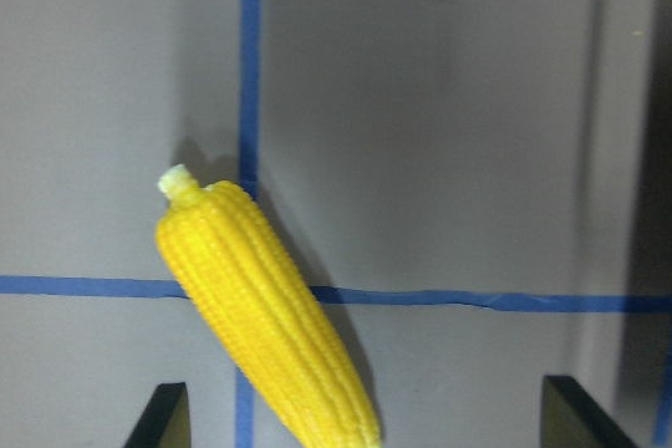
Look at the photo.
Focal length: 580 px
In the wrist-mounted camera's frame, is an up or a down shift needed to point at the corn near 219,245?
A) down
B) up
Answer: B)
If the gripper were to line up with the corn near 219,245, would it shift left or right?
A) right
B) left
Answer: B)
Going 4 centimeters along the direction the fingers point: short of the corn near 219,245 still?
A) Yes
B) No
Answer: A)
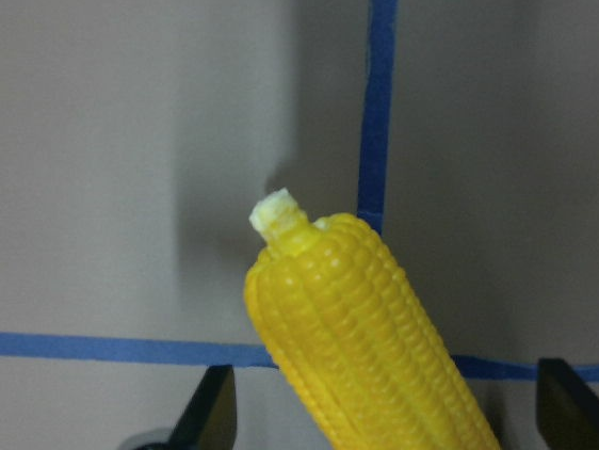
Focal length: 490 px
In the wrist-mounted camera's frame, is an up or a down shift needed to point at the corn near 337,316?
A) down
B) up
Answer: B)
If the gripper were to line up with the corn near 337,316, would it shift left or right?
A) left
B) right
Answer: A)
